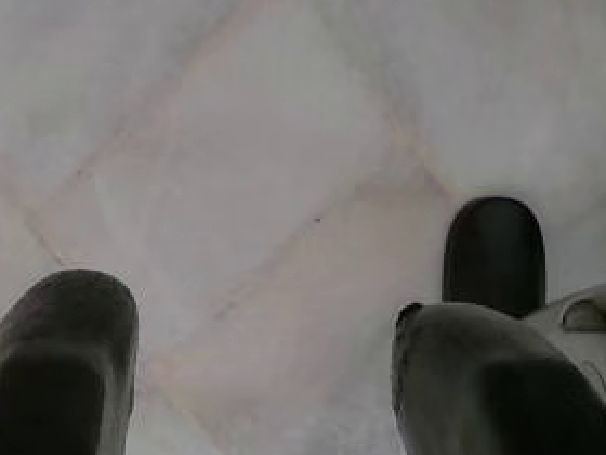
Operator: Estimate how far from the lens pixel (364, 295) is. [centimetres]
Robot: Looking through the camera, pixel (364, 295) is about 65.8 cm away.
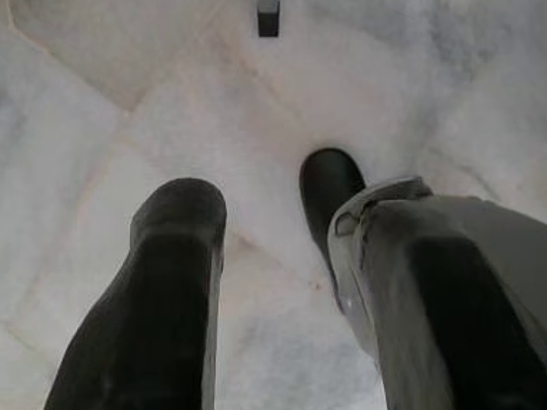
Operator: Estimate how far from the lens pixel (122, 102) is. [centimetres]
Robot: Looking through the camera, pixel (122, 102) is about 63.8 cm away.
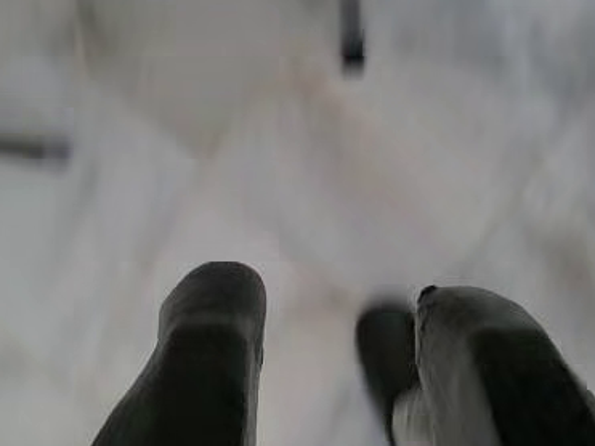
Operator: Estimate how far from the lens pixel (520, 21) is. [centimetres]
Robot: Looking through the camera, pixel (520, 21) is about 66.5 cm away.
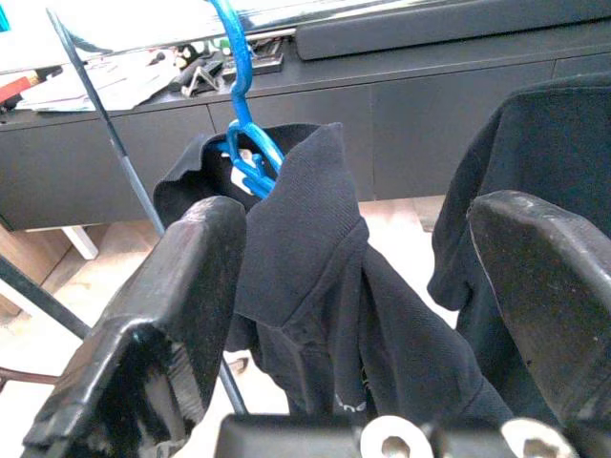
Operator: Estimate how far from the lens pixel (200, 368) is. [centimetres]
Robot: Looking through the camera, pixel (200, 368) is about 6.7 cm away.
